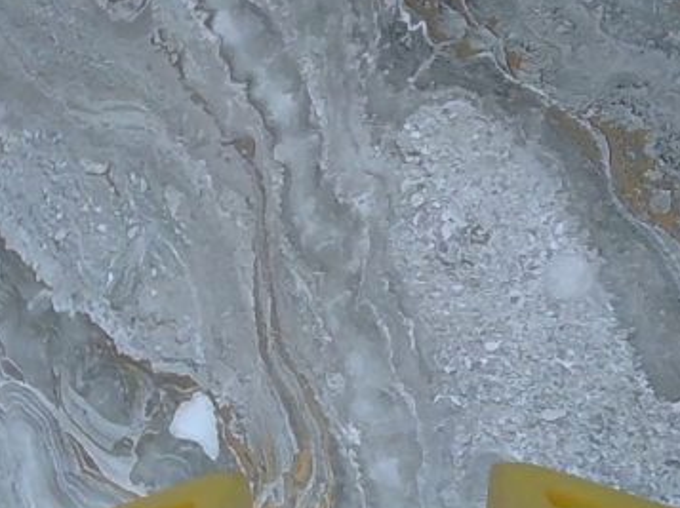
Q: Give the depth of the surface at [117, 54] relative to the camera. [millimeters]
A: I'd estimate 280mm.
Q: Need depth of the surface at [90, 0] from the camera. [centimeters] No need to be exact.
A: Its depth is about 29cm.
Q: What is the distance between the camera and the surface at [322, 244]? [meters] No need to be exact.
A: It's about 0.22m away.
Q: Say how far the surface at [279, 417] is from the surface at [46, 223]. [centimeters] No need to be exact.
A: They're about 13cm apart.
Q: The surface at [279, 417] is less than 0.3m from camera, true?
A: yes
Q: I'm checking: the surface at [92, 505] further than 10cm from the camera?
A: yes
